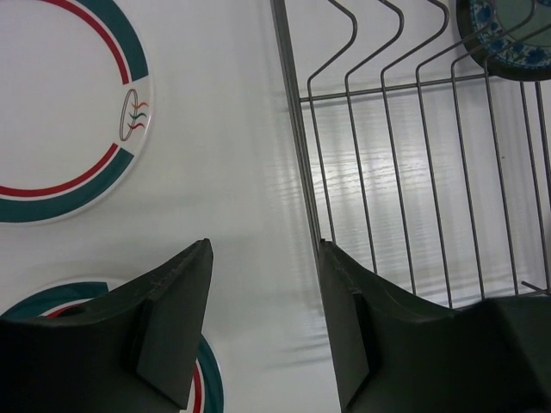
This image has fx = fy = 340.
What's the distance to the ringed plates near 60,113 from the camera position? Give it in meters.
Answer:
0.260
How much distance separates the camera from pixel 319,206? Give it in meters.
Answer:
0.287
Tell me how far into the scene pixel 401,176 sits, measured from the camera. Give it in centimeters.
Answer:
29.4
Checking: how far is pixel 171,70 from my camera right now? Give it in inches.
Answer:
10.7
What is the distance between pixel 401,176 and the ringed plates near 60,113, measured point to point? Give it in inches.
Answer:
11.1
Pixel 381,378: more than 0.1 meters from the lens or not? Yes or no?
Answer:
no
